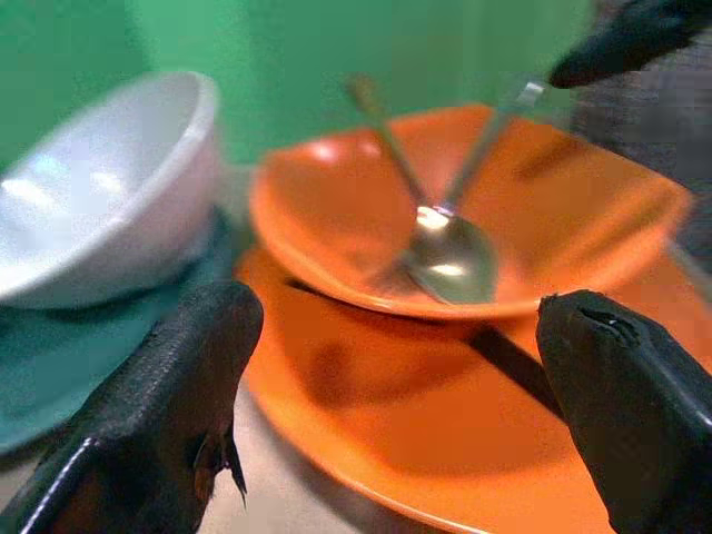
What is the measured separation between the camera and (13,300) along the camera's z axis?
0.168 meters

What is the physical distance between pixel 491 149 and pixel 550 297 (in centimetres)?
18.0

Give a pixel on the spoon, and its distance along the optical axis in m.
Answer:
[451, 254], 0.219 m

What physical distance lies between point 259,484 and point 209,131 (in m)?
0.149

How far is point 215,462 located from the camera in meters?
0.076

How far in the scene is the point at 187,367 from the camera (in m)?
0.065

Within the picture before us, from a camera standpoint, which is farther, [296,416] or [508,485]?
[296,416]

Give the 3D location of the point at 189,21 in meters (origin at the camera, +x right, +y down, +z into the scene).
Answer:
(-0.118, -0.171, 0.312)

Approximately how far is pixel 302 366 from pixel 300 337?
0.053 feet

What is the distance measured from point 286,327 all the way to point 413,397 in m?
0.066

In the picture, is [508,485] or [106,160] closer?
[508,485]

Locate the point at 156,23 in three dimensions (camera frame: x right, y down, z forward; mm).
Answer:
(-142, -170, 314)

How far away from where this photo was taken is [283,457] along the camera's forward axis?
0.168m

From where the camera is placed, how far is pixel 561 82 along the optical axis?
187mm

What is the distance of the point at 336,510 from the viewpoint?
0.151 m

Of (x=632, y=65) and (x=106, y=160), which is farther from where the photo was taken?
(x=106, y=160)

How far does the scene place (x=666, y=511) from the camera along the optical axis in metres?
0.062

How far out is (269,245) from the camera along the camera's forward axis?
17.9 centimetres
